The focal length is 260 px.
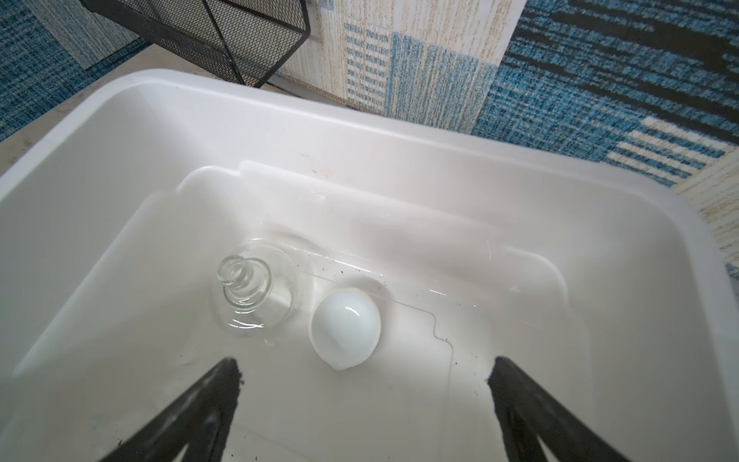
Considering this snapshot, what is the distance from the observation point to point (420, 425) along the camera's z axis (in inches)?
8.74

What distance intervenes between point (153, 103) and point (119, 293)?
0.12 meters

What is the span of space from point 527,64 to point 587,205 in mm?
202

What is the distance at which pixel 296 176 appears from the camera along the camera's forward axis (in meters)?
0.19

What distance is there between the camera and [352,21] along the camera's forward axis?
327 mm

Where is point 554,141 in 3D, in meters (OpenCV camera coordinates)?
(0.218, -0.093, 0.301)

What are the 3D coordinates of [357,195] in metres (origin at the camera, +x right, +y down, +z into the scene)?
(-0.006, -0.022, 0.188)

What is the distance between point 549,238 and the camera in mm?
157

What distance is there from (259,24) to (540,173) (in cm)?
40.5

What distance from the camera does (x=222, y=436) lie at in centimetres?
8.4

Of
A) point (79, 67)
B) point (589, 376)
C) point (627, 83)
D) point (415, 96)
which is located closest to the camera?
point (589, 376)

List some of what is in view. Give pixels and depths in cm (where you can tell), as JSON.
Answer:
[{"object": "white bowl", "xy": [345, 334], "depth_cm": 24.9}, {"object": "upright glass flask", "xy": [256, 292]}, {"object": "white plastic bin", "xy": [399, 132], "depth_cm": 14.2}]

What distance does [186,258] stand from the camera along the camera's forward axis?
0.741 feet

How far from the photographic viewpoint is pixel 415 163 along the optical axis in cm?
15.1

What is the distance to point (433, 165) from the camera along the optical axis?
0.15 meters

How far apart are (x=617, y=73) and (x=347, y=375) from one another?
0.35m

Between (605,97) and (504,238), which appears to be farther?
(605,97)

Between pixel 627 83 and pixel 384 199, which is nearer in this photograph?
pixel 384 199
